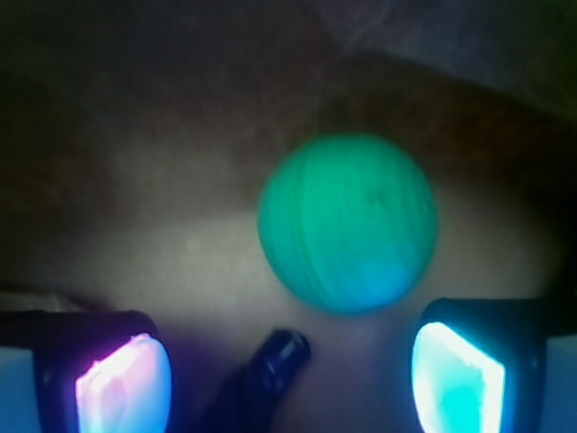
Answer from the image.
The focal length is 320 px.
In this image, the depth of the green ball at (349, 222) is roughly 7 centimetres.
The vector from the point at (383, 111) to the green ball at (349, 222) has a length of 4 centimetres.
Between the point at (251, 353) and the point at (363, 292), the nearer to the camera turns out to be the point at (363, 292).
